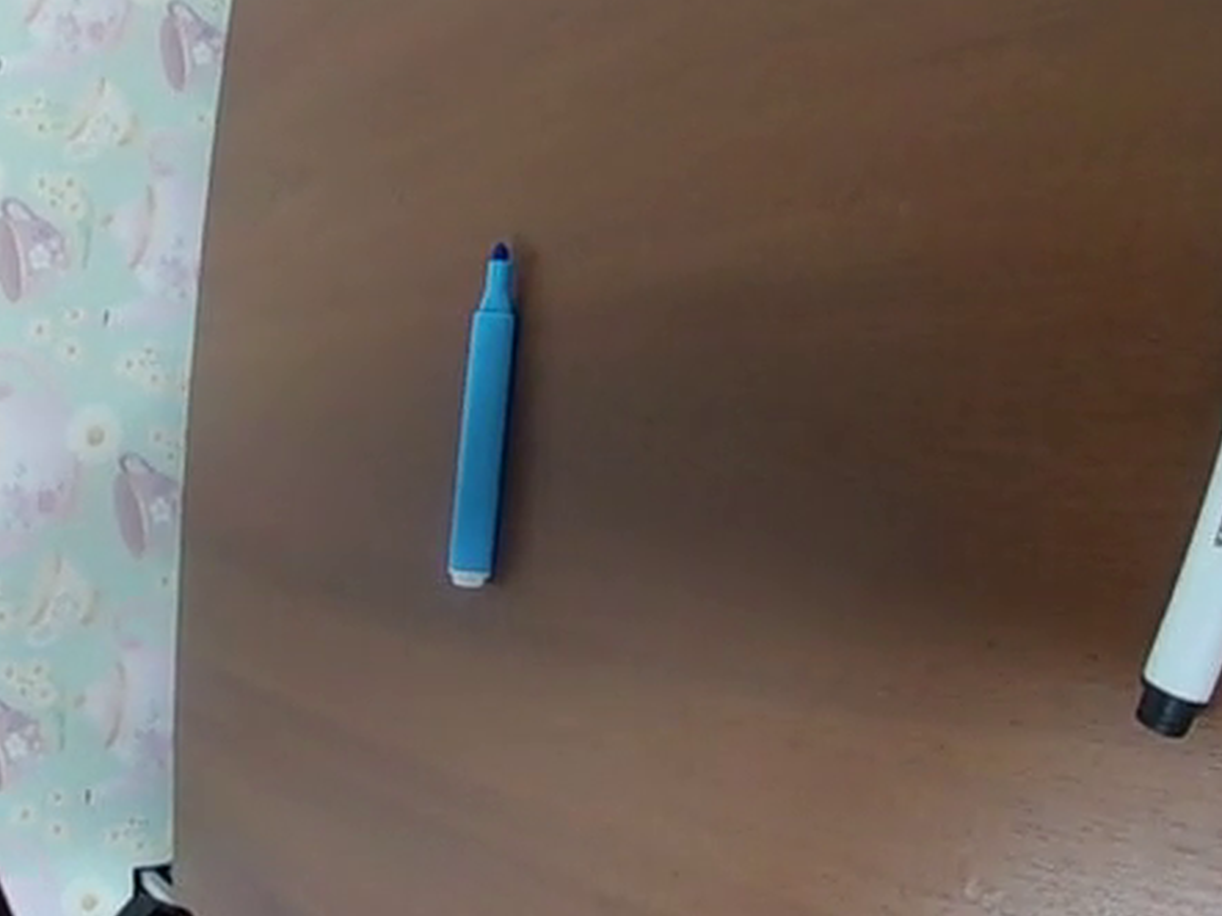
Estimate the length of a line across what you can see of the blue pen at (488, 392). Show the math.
True size ≈ 12.3 cm
Endpoints: (469, 587), (504, 244)
Apparent size = √((504 - 469)² + (587 - 244)²) = 345 px
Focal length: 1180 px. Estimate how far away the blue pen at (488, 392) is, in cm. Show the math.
Depth = focal length · true size / apparent size = 1180 · 12.3 / 345 = 42.1 cm
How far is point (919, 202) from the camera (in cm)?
27.8
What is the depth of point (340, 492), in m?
0.522
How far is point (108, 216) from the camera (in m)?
0.733
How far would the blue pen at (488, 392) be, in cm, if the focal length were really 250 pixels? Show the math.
Depth = focal length · true size / apparent size = 250 · 12.3 / 345 = 8.9 cm
